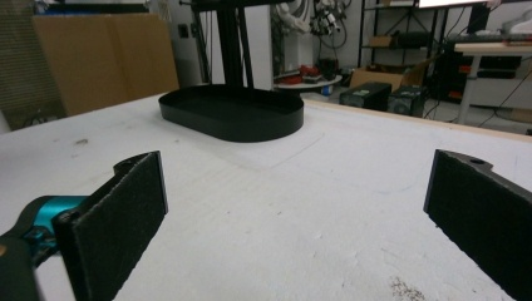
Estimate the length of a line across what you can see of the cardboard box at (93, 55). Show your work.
True span: about 71.5 cm
Edges: (51, 66), (169, 37)
Span in the image = sqrt((169 - 51)^2 + (66 - 37)^2) = 122 px
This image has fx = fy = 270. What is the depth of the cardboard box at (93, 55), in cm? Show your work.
Distance from the camera = focal length * true span / span in the image = 270 * 71.5 / 122 = 158.2 cm
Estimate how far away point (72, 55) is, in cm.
156.7
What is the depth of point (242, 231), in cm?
21.8
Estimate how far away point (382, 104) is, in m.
1.763
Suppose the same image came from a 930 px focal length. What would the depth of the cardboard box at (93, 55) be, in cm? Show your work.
Distance from the camera = focal length * true span / span in the image = 930 * 71.5 / 122 = 545.0 cm
